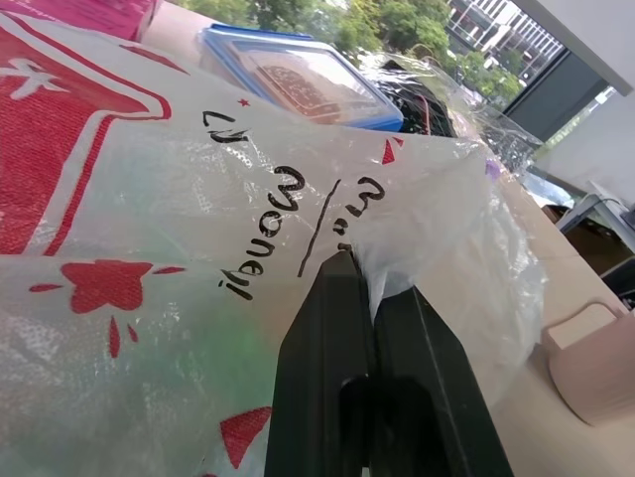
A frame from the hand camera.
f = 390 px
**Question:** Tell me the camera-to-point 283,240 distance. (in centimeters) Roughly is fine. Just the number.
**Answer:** 11

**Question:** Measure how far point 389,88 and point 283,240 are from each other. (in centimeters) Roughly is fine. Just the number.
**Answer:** 43

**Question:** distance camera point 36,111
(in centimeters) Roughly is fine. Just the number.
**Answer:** 10

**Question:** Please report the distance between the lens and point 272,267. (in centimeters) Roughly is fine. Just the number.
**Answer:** 11

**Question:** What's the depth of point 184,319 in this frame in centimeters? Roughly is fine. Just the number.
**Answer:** 10

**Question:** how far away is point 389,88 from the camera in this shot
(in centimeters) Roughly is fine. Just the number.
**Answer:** 48

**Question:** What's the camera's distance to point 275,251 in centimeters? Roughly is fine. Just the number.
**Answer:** 11

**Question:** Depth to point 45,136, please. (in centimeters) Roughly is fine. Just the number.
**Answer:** 10

